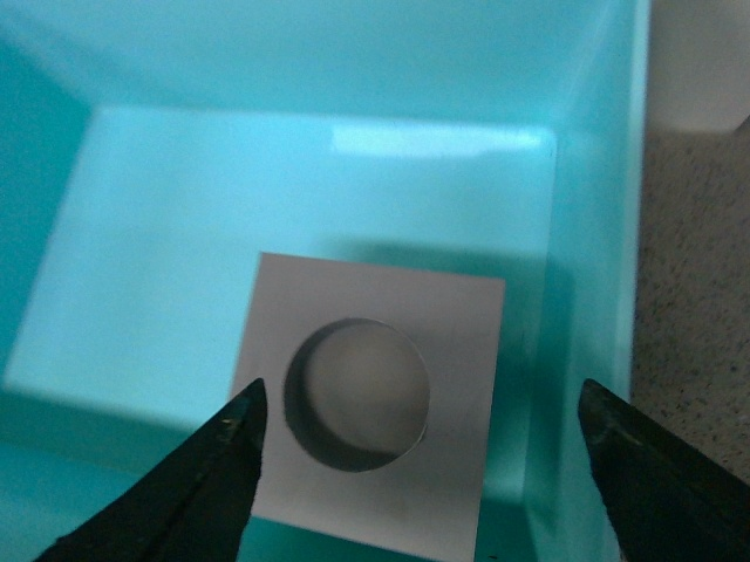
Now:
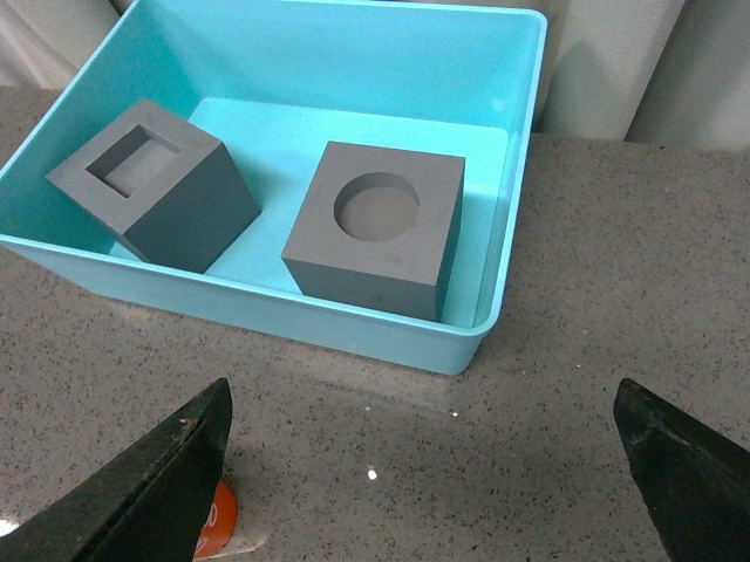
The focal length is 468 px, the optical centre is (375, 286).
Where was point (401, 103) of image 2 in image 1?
[384, 100]
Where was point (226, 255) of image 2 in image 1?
[163, 376]
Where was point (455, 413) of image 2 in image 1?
out of view
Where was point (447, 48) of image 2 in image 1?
[451, 20]
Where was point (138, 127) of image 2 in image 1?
out of view
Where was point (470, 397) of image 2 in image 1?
out of view
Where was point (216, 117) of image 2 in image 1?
[121, 141]
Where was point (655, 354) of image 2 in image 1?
out of view
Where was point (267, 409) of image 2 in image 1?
out of view
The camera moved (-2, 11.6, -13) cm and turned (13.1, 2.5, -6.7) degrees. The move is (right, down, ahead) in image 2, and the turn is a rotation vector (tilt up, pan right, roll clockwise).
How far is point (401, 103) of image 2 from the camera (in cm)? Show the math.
Same point in image 1: (384, 100)
Lens distortion: small
With the camera's turn undone = (384, 100) rotated by (-13.1, -2.5, 6.7) degrees = (378, 216)
Parallax in y = 216 - 103 = 113 px
Pixels from centre = 216 - 286 = -70 px
Depth = (focal length * move down - pixels from centre * move ahead) / parallax = (468 * 11.6 - (-70) * (-13)) / 113 = (5428.8 - 910) / 113 = 4518.8 / 113 = 40.0 cm
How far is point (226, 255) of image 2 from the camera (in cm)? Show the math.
Same point in image 1: (163, 376)
Lens distortion: small
With the camera's turn undone = (163, 376) rotated by (-13.1, -2.5, 6.7) degrees = (106, 467)
Parallax in y = 467 - 255 = 212 px
Pixels from centre = 467 - 286 = 181 px
Depth = (focal length * move down - pixels from centre * move ahead) / parallax = (468 * 11.6 - 181 * (-13)) / 212 = (5428.8 - (-2353)) / 212 = 7781.8 / 212 = 36.7 cm
